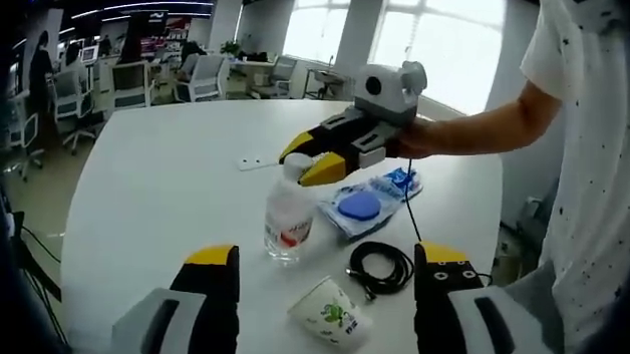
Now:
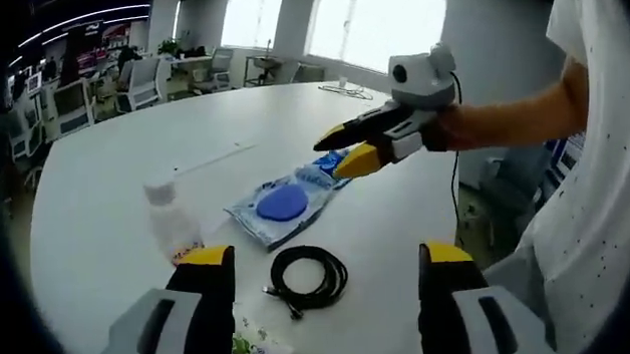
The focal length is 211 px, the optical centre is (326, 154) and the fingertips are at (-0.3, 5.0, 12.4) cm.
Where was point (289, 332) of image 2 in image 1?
[366, 308]
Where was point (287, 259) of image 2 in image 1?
[364, 251]
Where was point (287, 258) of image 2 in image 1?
[364, 250]
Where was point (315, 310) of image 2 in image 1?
[385, 295]
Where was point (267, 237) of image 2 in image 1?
[349, 230]
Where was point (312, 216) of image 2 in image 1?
[385, 219]
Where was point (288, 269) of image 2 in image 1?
[365, 258]
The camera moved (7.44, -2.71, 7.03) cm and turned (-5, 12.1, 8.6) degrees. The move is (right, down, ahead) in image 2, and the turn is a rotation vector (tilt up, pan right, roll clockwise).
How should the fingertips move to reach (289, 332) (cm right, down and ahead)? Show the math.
In image 1: (366, 308)
Lens distortion: too large to triangulate
Estimated depth ≈ 18.7 cm
Right of the camera ≈ -4.6 cm
Down from the camera ≈ 21.9 cm
From the fingertips = (right, down, depth) - fingertips = (-4.6, 21.9, 18.7) - (-0.3, 5.0, 12.4) = (-4.3, 16.9, 6.3) cm
Between the fingers? no
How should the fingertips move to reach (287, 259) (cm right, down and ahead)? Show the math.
In image 1: (364, 251)
Lens distortion: too large to triangulate
Estimated depth ≈ 28.5 cm
Right of the camera ≈ -5.9 cm
Down from the camera ≈ 15.8 cm
From the fingertips = (right, down, depth) - fingertips = (-5.9, 15.8, 28.5) - (-0.3, 5.0, 12.4) = (-5.6, 10.8, 16.1) cm
Between the fingers? no
